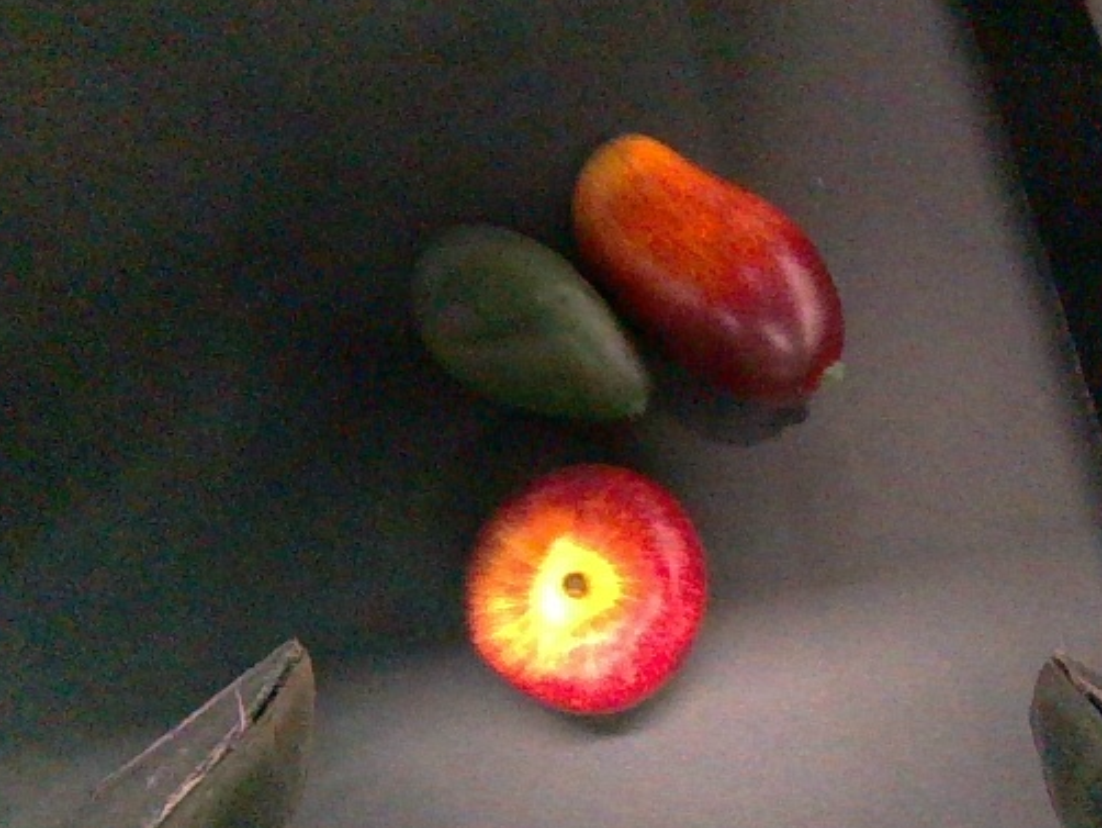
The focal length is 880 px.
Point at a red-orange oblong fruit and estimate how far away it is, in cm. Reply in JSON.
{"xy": [710, 262], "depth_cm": 29.8}
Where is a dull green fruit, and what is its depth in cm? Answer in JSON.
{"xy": [530, 328], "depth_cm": 30.1}
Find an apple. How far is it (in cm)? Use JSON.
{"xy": [582, 585], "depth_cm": 25.4}
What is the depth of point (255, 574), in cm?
33.2
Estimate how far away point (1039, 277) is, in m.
0.355
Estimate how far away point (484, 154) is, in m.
0.384
